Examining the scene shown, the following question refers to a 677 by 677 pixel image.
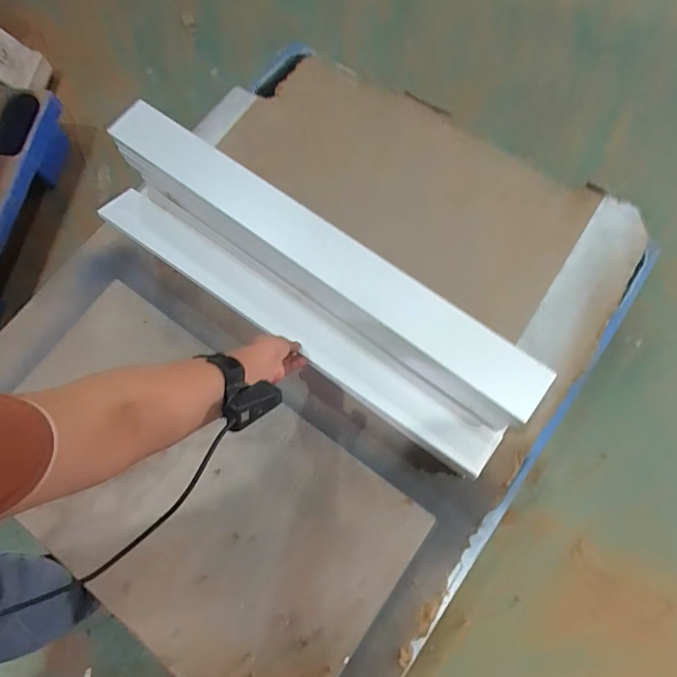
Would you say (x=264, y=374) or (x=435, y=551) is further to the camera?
(x=435, y=551)

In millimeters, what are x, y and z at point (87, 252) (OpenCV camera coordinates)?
(-527, -180, 885)

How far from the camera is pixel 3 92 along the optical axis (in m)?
1.101

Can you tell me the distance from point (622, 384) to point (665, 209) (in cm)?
46.0

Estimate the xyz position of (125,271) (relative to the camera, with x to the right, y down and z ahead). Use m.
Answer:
(-0.452, -0.143, 0.898)

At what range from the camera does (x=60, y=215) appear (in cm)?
106.2

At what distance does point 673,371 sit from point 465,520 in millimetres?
610

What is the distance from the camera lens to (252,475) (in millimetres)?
763

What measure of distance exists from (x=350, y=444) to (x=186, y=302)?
436 mm

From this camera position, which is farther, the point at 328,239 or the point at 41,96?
the point at 41,96

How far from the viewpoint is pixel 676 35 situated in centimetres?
117.6

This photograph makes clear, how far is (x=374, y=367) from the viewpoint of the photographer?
710 millimetres

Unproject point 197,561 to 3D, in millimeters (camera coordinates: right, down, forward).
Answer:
(-242, 384, 726)

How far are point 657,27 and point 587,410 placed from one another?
111.6 centimetres

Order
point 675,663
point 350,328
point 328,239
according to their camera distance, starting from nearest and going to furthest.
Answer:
1. point 328,239
2. point 350,328
3. point 675,663

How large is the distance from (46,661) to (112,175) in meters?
1.116

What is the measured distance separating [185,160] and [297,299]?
285 millimetres

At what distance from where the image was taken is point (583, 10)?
46.07 inches

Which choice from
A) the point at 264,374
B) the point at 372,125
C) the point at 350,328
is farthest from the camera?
the point at 372,125

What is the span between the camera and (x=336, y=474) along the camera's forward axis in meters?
0.758

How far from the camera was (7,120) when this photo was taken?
1.038 m

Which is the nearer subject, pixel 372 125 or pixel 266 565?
pixel 266 565

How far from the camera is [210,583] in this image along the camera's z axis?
28.39 inches
